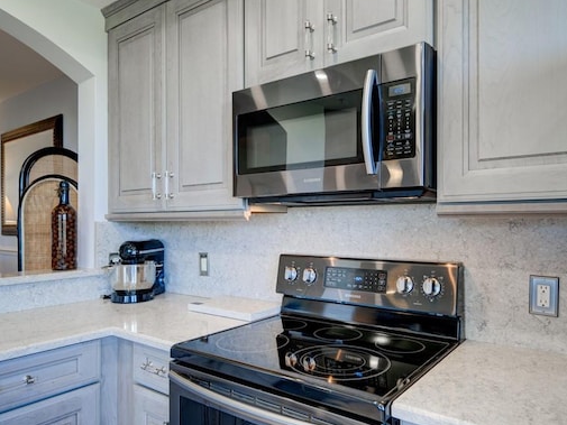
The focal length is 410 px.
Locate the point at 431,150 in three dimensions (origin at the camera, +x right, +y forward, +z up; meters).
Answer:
(0.42, 1.16, 0.18)

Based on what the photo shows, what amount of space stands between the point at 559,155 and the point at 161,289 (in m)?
1.95

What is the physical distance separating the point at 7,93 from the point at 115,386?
3500mm

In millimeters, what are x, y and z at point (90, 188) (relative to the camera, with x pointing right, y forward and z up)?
(-1030, 2270, 125)

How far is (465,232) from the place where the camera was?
1358mm

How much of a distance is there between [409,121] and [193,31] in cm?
111

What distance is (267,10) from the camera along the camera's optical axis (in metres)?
1.53

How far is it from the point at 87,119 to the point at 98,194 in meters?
0.41

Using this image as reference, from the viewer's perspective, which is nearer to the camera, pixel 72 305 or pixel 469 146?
pixel 469 146

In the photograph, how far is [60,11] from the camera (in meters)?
2.14

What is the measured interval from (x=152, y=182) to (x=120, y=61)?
0.71 m

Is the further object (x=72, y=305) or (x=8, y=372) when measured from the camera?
(x=72, y=305)

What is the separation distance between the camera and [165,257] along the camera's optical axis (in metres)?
2.35

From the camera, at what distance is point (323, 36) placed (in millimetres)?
1375

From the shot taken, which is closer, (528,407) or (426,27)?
(528,407)

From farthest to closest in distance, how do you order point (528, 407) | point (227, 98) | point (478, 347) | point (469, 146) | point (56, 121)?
1. point (56, 121)
2. point (227, 98)
3. point (478, 347)
4. point (469, 146)
5. point (528, 407)

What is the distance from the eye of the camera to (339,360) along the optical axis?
1.16m

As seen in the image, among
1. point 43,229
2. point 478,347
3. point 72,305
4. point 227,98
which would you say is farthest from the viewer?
point 43,229

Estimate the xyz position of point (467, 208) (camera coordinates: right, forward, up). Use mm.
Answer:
(495, 1084, 12)

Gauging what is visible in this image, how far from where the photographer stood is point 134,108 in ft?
6.85

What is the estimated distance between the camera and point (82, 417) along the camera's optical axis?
5.14 ft

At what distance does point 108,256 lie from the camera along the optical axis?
2.28 m

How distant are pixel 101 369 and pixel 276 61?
134cm
